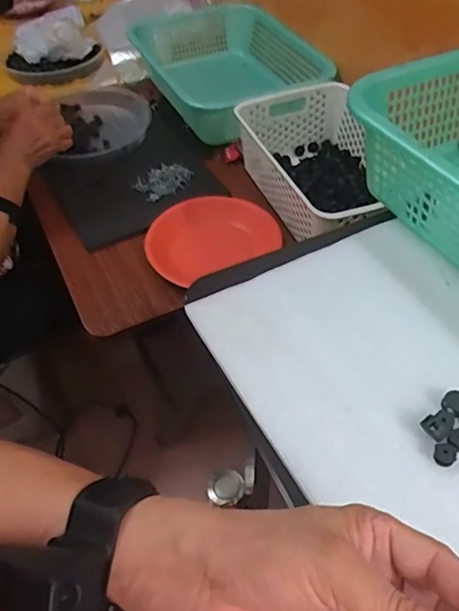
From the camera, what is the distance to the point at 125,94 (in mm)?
1065

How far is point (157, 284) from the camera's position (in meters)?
0.730

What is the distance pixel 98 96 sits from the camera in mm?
1102

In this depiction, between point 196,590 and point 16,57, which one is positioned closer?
point 196,590

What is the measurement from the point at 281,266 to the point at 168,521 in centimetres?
25.6

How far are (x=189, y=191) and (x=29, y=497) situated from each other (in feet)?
2.143

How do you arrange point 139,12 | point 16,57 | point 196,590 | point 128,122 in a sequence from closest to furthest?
1. point 196,590
2. point 128,122
3. point 16,57
4. point 139,12

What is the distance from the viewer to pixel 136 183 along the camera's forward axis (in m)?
0.885

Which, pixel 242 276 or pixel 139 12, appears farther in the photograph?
pixel 139 12

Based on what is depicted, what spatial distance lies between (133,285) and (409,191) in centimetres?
37.8

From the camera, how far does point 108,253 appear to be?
0.794 metres

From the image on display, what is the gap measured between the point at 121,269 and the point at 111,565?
0.503 meters

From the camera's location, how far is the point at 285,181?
774 millimetres

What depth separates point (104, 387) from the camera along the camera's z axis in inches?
51.14

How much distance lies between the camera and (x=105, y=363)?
4.231 feet

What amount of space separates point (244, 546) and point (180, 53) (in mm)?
1175

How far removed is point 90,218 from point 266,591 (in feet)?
2.170

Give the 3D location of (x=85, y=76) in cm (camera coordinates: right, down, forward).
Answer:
(-31.3, -50.0, 115.0)

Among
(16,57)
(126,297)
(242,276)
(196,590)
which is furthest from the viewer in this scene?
(16,57)

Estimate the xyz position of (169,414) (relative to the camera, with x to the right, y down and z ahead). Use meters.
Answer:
(-0.133, 0.241, 1.175)

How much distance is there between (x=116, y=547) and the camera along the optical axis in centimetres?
27.1

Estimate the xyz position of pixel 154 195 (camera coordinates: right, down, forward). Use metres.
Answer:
(-0.124, -0.181, 0.871)

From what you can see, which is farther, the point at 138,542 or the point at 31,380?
the point at 31,380
